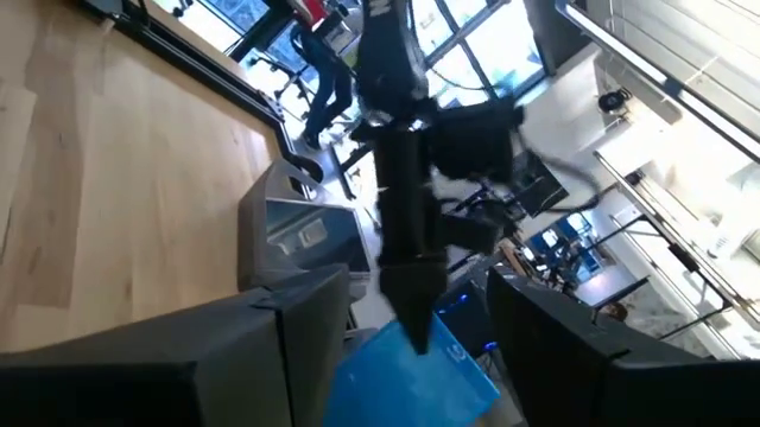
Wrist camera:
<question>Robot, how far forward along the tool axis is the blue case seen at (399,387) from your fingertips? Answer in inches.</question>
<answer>8.0 in</answer>
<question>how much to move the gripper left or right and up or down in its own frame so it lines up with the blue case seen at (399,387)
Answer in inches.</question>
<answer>0.1 in to the right; 9.5 in down</answer>
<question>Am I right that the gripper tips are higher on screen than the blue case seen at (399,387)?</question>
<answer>yes</answer>
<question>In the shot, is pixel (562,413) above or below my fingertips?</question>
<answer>below</answer>
